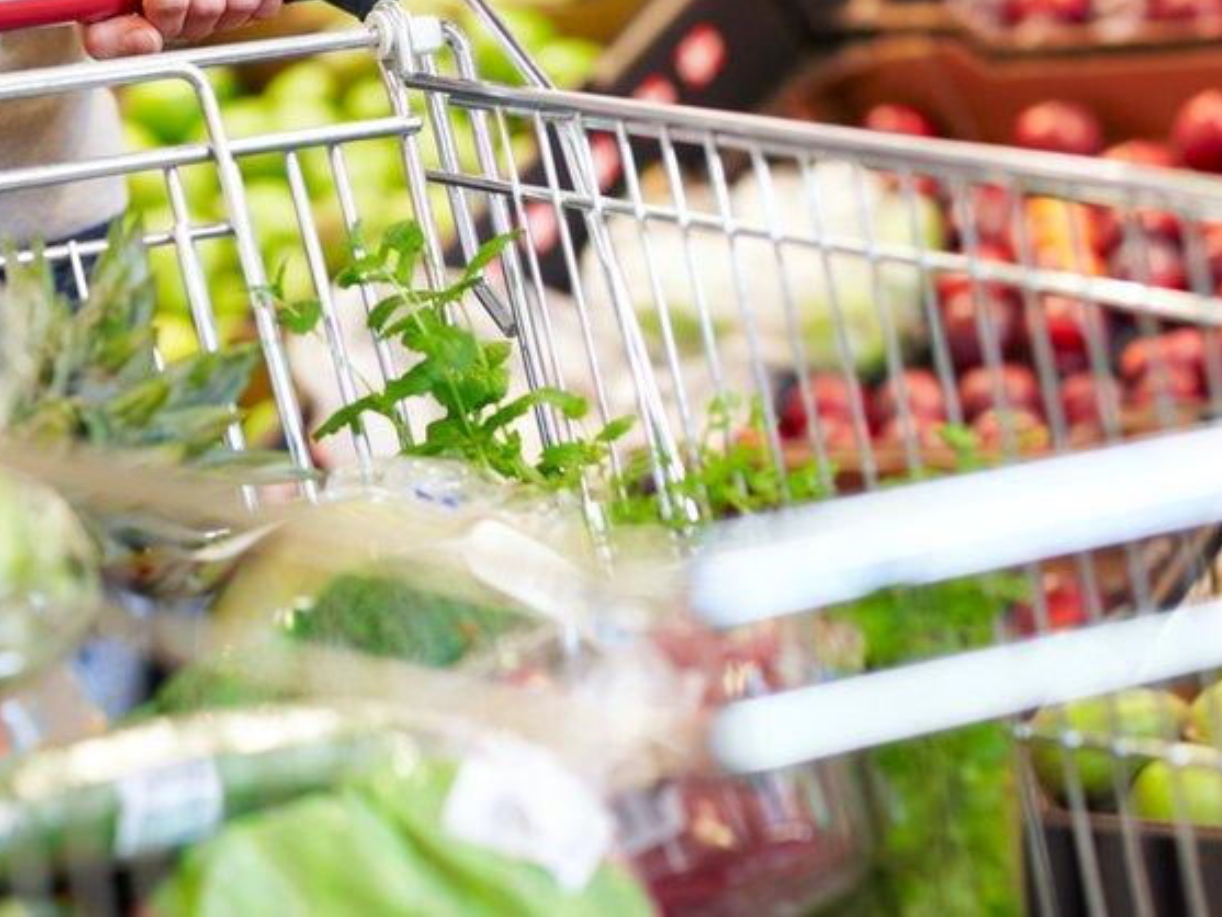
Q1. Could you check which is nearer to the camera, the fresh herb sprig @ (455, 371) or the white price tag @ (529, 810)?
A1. The white price tag.

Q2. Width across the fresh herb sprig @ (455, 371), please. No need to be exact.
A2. Approx. 0.1 m.

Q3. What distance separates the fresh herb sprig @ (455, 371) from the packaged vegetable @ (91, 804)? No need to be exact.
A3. Approx. 0.5 m.

